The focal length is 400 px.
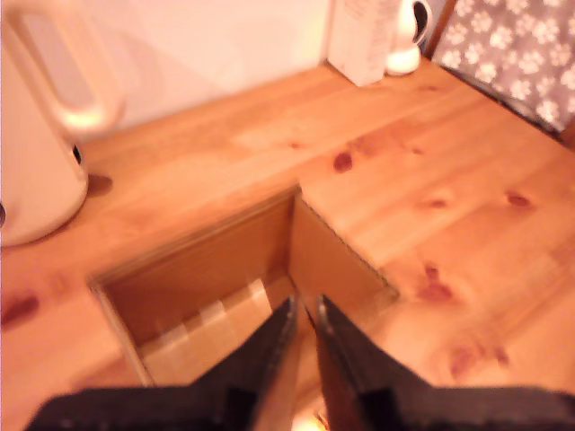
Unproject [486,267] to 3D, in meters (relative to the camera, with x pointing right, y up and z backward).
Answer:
(0.225, -0.055, -0.467)

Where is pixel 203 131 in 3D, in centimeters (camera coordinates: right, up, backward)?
(-12.6, 12.7, -58.9)

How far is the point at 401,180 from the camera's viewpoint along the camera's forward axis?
548 mm

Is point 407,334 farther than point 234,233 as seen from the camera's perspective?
Yes

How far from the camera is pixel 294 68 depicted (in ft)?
2.254

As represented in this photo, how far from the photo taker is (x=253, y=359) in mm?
87

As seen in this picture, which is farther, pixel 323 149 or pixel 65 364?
pixel 323 149

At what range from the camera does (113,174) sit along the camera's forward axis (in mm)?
526

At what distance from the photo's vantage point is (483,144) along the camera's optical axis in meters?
0.606

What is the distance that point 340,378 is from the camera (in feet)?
0.278

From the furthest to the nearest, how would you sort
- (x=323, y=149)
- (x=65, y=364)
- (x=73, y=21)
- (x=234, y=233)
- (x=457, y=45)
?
(x=457, y=45) → (x=323, y=149) → (x=65, y=364) → (x=73, y=21) → (x=234, y=233)

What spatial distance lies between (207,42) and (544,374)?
0.559 m

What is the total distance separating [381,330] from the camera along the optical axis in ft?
1.346

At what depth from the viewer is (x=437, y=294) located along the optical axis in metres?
0.440

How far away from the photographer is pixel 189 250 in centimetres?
27.4

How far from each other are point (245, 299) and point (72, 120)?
24.5 centimetres

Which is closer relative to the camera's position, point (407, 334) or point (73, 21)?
point (73, 21)

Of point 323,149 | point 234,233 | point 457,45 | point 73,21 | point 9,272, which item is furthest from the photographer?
point 457,45

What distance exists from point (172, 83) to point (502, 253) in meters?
0.487

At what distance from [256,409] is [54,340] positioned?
394 mm

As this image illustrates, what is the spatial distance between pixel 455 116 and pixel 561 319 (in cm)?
34.5

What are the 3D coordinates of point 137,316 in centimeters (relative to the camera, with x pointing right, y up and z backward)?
(-11.3, -7.3, -30.3)

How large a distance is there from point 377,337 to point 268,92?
42.8cm
